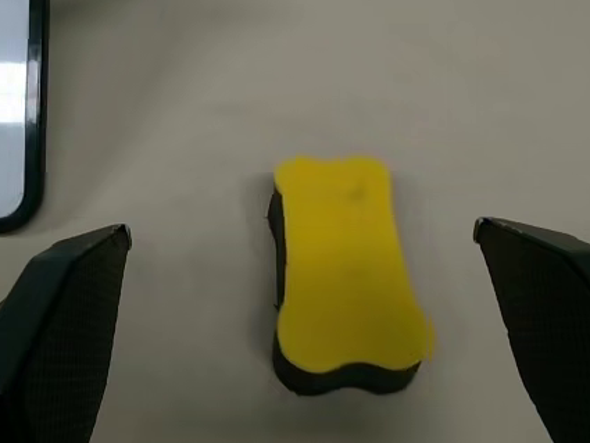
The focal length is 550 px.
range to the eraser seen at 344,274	15cm.
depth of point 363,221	16cm.
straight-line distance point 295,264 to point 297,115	7cm.
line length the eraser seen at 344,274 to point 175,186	7cm.
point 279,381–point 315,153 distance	8cm.
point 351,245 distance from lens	16cm.
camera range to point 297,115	20cm.
